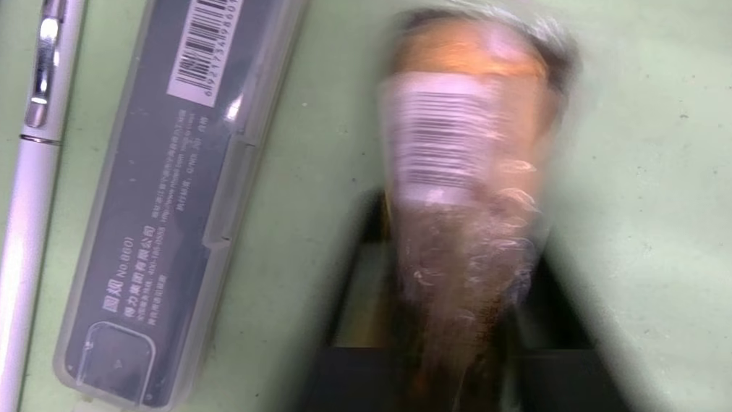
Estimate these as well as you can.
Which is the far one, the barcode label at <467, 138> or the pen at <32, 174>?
the pen
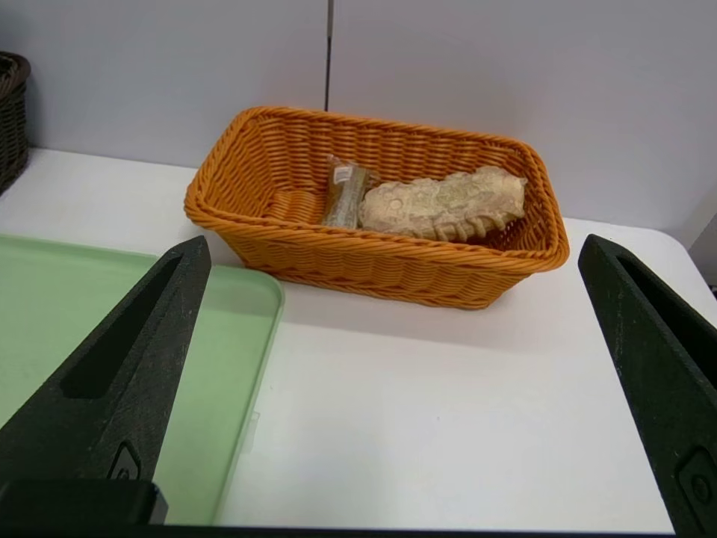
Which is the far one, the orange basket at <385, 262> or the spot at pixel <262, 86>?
the spot at pixel <262, 86>
